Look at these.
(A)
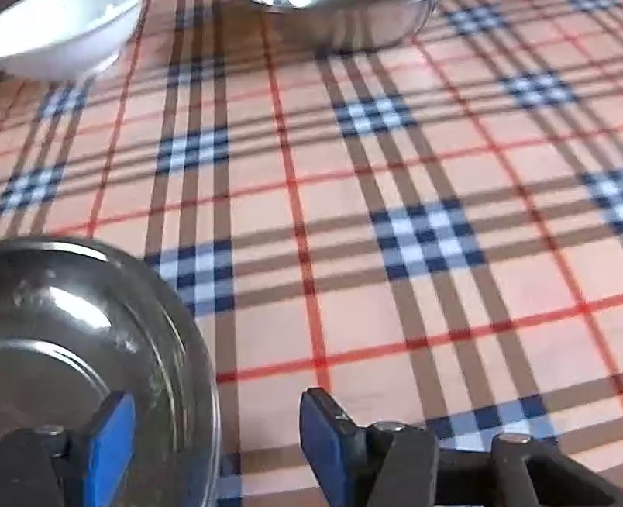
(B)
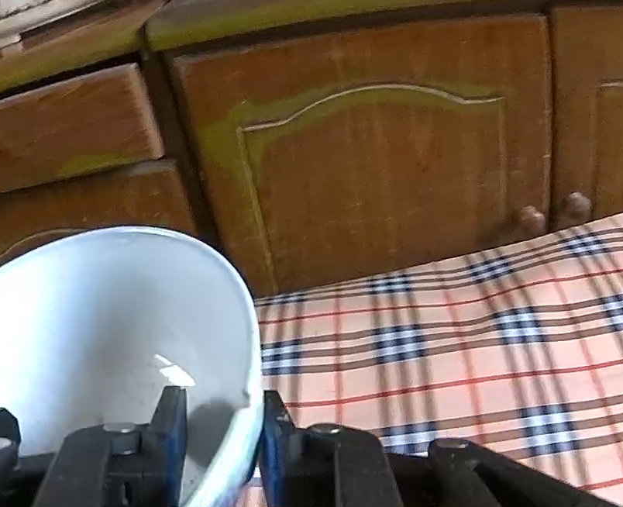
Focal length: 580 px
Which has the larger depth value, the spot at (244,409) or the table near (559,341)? table near (559,341)
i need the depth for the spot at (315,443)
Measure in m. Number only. 0.095
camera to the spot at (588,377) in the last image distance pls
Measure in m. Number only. 0.394
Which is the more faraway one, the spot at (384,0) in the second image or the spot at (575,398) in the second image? spot at (384,0) in the second image
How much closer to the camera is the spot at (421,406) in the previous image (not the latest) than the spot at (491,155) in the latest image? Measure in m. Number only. 0.381
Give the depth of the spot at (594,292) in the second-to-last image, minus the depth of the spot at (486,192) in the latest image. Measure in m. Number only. -0.383
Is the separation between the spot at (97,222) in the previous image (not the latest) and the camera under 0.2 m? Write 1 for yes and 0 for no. 0
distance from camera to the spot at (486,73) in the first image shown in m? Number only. 0.324
